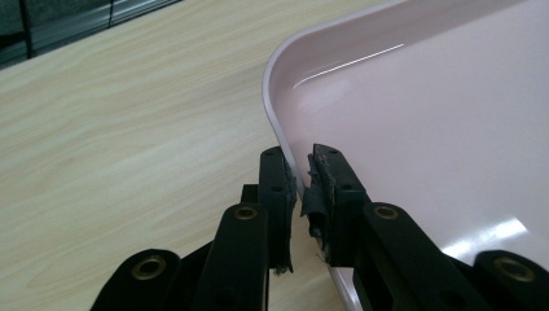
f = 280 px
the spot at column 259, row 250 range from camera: 0.06m
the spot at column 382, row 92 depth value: 0.16m
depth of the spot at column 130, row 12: 0.95m
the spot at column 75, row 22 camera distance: 0.95m
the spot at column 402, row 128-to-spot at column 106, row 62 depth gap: 0.08m
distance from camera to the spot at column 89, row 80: 0.24m
